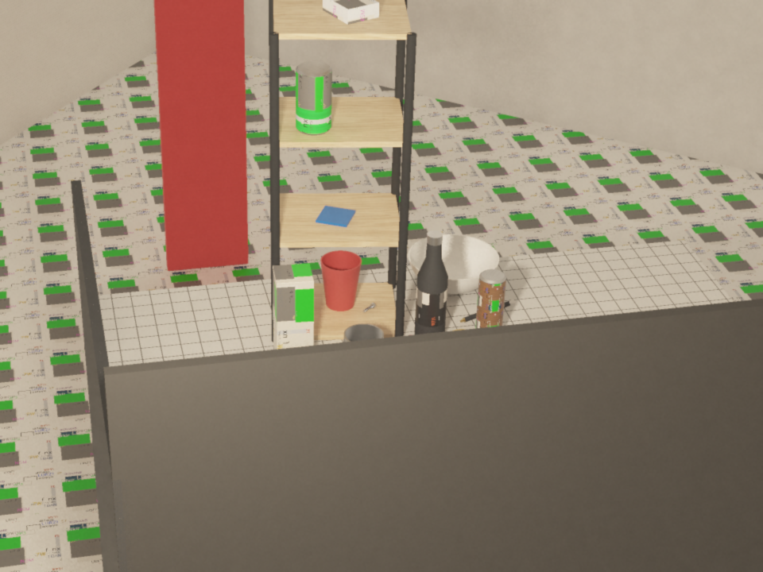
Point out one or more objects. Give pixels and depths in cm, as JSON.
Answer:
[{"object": "bottle", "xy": [431, 288], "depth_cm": 298.8}, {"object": "cup", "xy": [340, 279], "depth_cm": 307.7}]

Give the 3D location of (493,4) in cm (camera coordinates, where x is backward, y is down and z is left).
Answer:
(-599.6, -108.4, -43.3)

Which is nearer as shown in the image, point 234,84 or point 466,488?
point 466,488

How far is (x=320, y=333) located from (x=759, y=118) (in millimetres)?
3140

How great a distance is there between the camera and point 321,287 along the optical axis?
10.517 ft

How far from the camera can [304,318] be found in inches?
114.31

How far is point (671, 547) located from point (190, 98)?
8.677 ft

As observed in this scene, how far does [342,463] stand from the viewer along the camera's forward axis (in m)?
2.33

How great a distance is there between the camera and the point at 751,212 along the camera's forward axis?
5.55 m

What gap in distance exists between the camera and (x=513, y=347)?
2296 millimetres

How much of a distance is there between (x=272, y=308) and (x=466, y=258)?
49.9cm

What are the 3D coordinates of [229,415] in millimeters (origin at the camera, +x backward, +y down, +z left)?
(-2240, 186, 219)

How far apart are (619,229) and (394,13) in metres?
2.74

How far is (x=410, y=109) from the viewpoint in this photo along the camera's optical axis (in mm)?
2801

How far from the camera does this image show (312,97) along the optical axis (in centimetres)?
281.1

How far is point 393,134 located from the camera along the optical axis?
9.410 feet

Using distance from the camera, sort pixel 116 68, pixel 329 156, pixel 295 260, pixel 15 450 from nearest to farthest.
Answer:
pixel 15 450 < pixel 295 260 < pixel 329 156 < pixel 116 68

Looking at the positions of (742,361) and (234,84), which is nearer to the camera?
(742,361)
